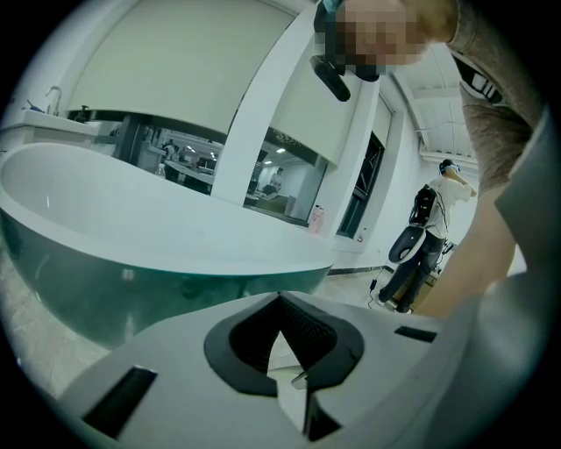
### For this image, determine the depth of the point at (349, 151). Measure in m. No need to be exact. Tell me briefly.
Estimated at 1.08 m.

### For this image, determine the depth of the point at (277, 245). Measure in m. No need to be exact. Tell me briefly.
Estimated at 0.80 m.

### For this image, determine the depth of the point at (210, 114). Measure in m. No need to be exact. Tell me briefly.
Estimated at 0.63 m.

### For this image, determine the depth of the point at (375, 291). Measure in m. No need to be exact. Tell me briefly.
Estimated at 1.36 m.

